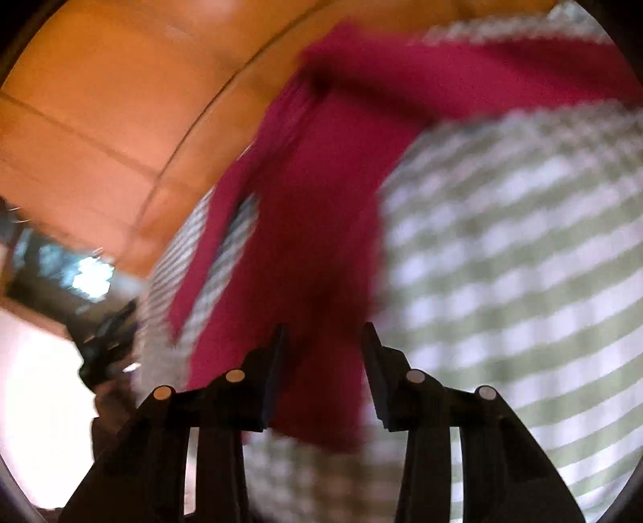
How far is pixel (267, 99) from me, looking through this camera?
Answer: Roughly 38.8cm.
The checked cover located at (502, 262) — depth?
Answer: It's about 11.9cm away.
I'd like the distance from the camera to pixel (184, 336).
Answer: The depth is 37.0cm.
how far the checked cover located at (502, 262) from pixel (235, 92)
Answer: Close to 49.9cm.
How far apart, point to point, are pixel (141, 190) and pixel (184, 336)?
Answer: Around 48.7cm, point to point.
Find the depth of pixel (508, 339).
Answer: Its depth is about 10.3cm.
